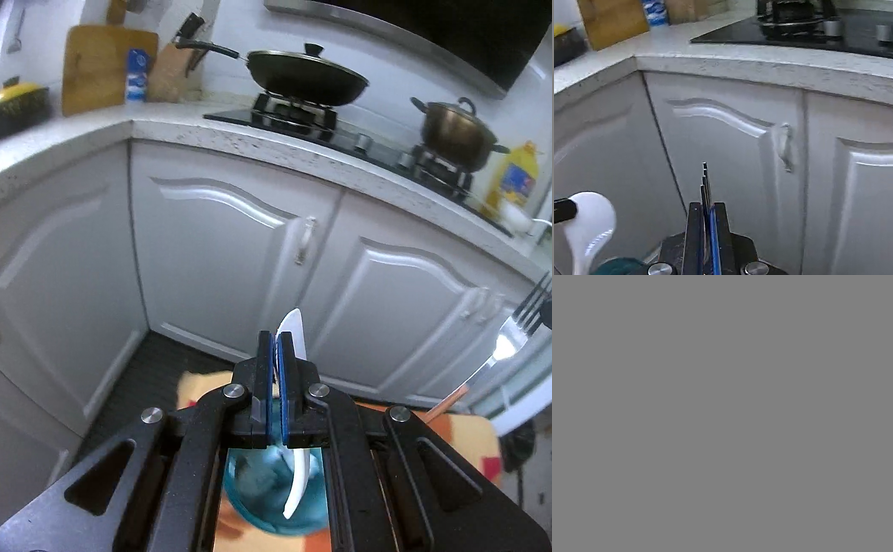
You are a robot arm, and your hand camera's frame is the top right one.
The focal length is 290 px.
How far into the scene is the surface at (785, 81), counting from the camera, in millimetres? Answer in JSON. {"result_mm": 463}
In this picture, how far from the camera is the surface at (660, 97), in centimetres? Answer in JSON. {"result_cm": 75.2}
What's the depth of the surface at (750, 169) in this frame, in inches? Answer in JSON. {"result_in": 26.3}
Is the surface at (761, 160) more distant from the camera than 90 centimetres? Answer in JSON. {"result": false}
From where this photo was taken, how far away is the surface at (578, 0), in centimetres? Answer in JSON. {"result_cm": 80.3}
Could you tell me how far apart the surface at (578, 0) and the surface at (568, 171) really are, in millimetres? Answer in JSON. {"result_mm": 567}
